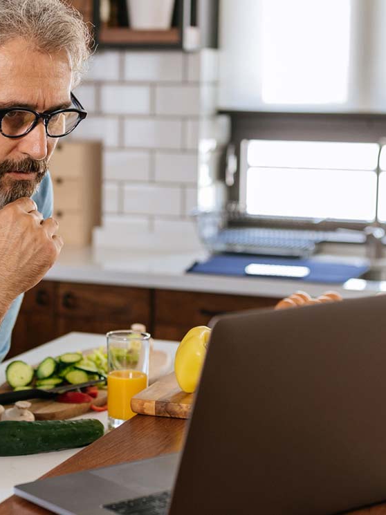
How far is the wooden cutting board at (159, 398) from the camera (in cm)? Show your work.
Endpoints: (131, 399), (194, 399)
Physical span ~ 8.4 cm
Span in pixels = 194 - 131 = 63 px
Focal length ~ 1050 px
Depth = focal length * physical span / span in pixels = 1050 * 8.4 / 63 = 140.0 cm
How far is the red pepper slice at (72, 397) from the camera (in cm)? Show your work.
Endpoints: (57, 397), (92, 397)
Physical span ~ 5.7 cm
Span in pixels = 92 - 57 = 35 px
Depth = focal length * physical span / span in pixels = 1050 * 5.7 / 35 = 171.0 cm
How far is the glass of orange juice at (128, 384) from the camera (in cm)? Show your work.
Endpoints: (121, 330), (119, 426)
Physical span ~ 14.3 cm
Span in pixels = sqrt((121 - 119)**2 + (426 - 330)**2) = 96 px
Depth = focal length * physical span / span in pixels = 1050 * 14.3 / 96 = 156.4 cm
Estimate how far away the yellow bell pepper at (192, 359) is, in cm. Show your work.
Endpoints: (199, 326), (183, 392)
Physical span ~ 9.4 cm
Span in pixels = sqrt((199 - 183)**2 + (392 - 326)**2) = 68 px
Depth = focal length * physical span / span in pixels = 1050 * 9.4 / 68 = 145.1 cm
